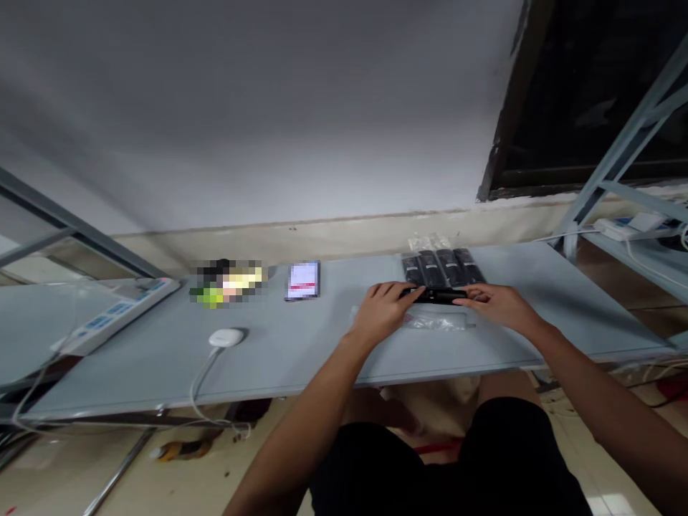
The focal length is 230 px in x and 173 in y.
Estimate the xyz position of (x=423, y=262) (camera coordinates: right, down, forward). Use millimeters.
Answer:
(212, 15, 575)

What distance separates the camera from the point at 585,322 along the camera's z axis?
357 millimetres

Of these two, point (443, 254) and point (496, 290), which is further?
point (443, 254)

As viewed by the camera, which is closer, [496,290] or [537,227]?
[496,290]

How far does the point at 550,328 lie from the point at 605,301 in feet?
0.76

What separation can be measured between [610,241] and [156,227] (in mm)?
1196

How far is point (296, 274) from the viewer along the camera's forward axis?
2.172 feet

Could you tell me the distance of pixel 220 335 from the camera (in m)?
0.53

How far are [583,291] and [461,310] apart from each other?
0.911 feet

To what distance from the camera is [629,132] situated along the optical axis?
30.2 centimetres

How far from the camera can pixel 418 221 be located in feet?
2.03

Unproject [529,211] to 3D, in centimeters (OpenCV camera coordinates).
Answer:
(51.9, -17.4, 54.4)

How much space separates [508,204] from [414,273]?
371mm

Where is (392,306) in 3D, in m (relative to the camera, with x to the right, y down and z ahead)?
(0.083, 0.107, 0.377)

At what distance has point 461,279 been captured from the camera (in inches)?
19.47

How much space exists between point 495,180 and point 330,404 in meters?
0.71

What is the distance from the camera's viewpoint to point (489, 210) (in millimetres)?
559

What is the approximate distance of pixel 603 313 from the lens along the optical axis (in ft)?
1.15

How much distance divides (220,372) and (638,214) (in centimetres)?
101.8

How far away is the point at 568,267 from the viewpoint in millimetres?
468
